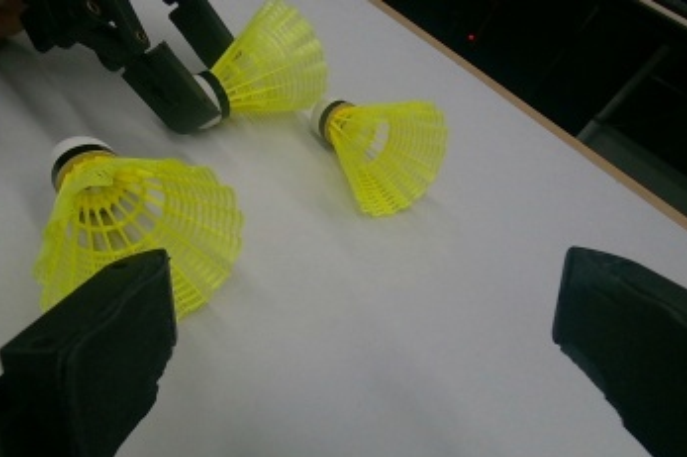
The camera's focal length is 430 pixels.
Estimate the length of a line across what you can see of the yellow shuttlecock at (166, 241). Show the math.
Real span ≈ 6.0 cm
Edge pixels: (49, 221), (236, 254)
Span in the image = sqrt((236 - 49)^2 + (254 - 221)^2) = 190 px
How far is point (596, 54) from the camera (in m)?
1.498
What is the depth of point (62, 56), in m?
0.239
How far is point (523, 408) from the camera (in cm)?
18.4
